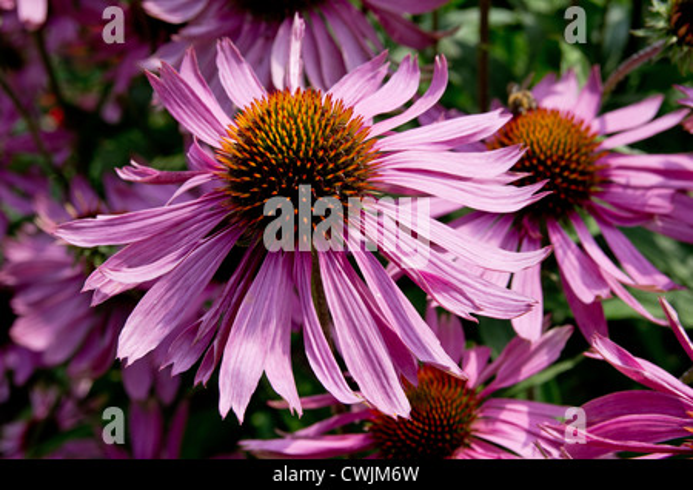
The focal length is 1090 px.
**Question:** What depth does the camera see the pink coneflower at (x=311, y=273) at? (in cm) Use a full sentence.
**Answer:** The pink coneflower at (x=311, y=273) appears at a camera distance of 22.2 cm.

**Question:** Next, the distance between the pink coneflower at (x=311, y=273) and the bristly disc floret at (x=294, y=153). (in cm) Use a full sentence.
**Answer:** The direct distance between the pink coneflower at (x=311, y=273) and the bristly disc floret at (x=294, y=153) works out to 2.5 cm.

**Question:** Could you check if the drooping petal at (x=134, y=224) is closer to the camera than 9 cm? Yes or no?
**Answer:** No.

